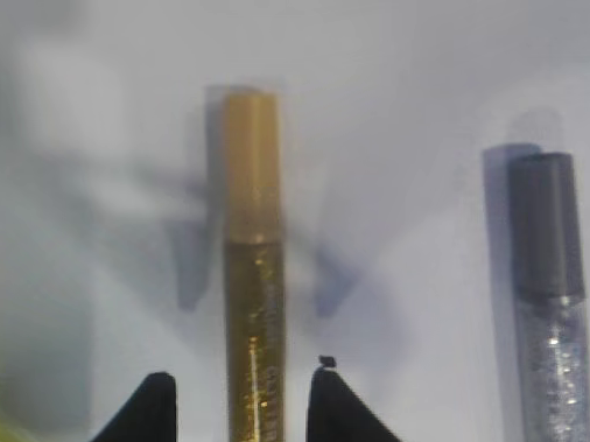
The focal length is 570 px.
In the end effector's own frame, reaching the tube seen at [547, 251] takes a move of 6.7 cm right, 3.0 cm up and 1.8 cm forward.
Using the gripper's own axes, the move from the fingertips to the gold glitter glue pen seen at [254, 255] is 0.3 cm right, 2.7 cm up and 2.2 cm forward.
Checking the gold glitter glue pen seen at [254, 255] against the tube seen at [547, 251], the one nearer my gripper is the gold glitter glue pen.
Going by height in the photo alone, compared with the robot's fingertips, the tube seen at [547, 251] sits higher.
